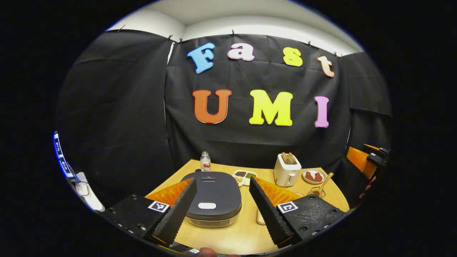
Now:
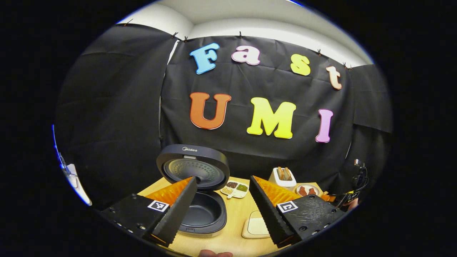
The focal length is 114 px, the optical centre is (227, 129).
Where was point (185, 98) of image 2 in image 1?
[188, 96]
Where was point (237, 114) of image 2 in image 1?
[238, 106]
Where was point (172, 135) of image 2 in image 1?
[179, 133]
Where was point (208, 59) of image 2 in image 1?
[206, 58]
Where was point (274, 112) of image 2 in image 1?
[272, 102]
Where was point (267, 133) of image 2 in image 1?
[269, 122]
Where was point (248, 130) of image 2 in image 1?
[250, 121]
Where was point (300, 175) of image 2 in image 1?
[304, 160]
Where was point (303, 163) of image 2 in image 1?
[306, 148]
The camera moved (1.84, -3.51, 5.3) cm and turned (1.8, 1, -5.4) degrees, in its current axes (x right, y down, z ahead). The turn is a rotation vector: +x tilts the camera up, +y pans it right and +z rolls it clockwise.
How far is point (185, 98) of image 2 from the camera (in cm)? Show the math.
Match in image 1: (188, 96)
Lens distortion: too large to triangulate
Depth ≈ 82.4 cm
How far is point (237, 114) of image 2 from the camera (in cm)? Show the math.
Match in image 1: (238, 106)
Lens distortion: small
With the camera's turn undone = (238, 106) rotated by (-1.8, -1, 5.4) degrees = (238, 111)
Disparity in y = 111 − 114 = -3 px, too small to triangulate
Depth ≈ 79.3 cm
